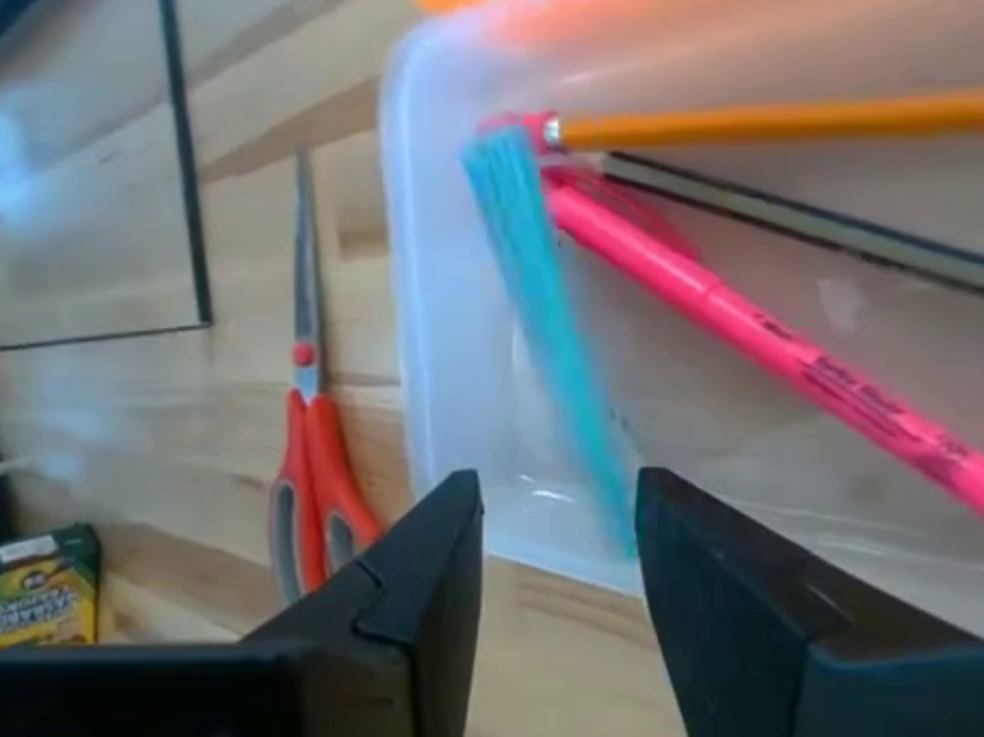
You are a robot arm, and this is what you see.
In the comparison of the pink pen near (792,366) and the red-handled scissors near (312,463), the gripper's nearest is the pink pen.
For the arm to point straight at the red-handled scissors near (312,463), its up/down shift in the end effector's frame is 7.5 cm down.
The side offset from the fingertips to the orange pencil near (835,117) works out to 5.8 cm right.
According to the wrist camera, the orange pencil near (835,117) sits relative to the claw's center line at 5.6 cm up.
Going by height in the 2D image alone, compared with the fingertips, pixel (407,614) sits lower.
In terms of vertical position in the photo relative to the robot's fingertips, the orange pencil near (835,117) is further up.
